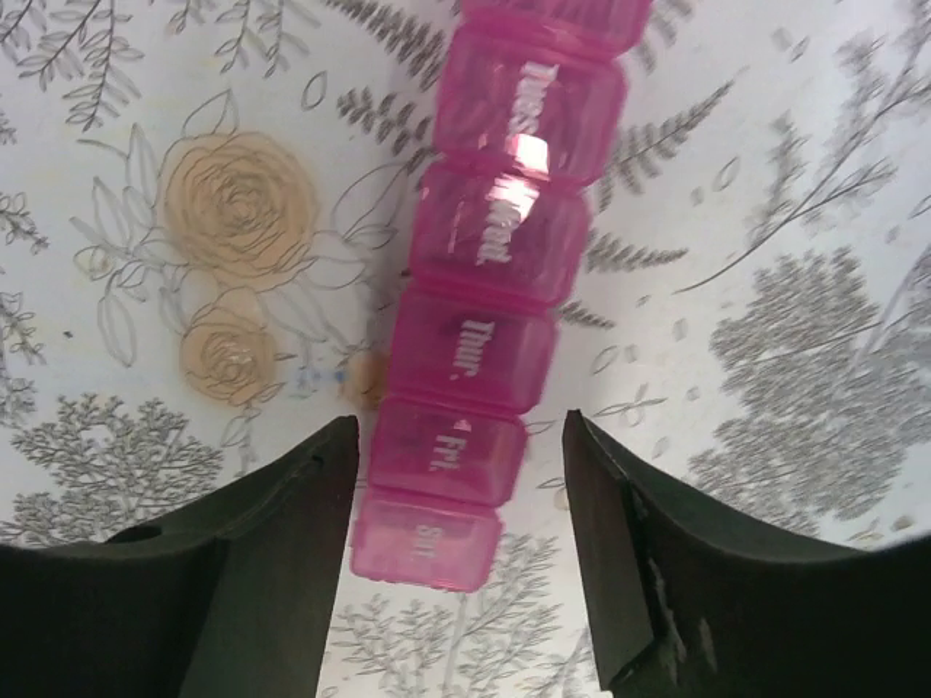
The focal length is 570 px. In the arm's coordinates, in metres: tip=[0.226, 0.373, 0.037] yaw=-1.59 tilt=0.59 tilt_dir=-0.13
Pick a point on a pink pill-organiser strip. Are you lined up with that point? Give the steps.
Pink pill-organiser strip: at (531, 83)
Spot straight below the gripper: (460, 428)
Offset right in the image ≈ 0.014 m
Offset up in the image ≈ 0.082 m
Image right, in the arm's axes = (cos(yaw), sin(yaw)) = (cos(-1.59), sin(-1.59)) = (-0.019, -1.000)
Image up, in the arm's axes = (-sin(yaw), cos(yaw)) = (1.000, -0.019)
Move = offset right · image right + offset up · image up = 0.014 · (-0.019, -1.000) + 0.082 · (1.000, -0.019) = (0.082, -0.016) m
New position = tip + move = (0.226, 0.373) + (0.082, -0.016) = (0.308, 0.357) m
Distance to move = √(0.082² + (-0.016)²) = 0.084 m
Lined up (within 0.02 m)? 0.084 ≥ 0.02, so no
